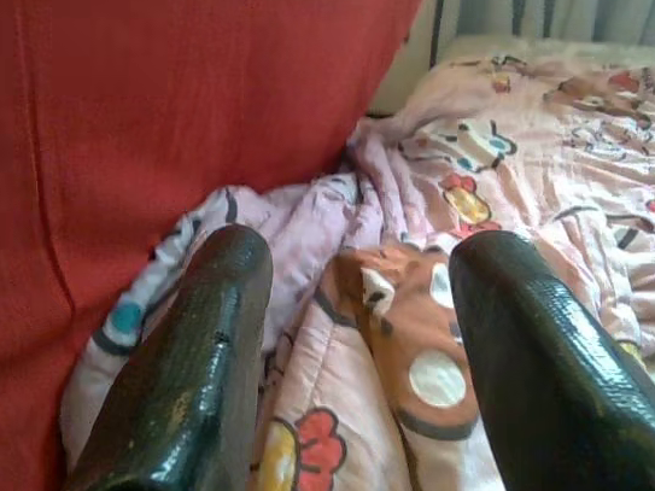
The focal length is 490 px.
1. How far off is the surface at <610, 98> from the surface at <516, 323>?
roughly 107.3 centimeters
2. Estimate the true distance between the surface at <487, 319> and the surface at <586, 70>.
roughly 117.4 centimeters
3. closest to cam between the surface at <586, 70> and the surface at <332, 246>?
the surface at <332, 246>
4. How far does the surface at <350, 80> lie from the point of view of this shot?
roughly 62.5 centimeters
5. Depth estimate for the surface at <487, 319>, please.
roughly 8.6 centimeters
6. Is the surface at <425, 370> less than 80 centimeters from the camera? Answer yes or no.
yes
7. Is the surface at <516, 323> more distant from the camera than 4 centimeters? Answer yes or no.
yes
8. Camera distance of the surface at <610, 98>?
roughly 95.0 centimeters
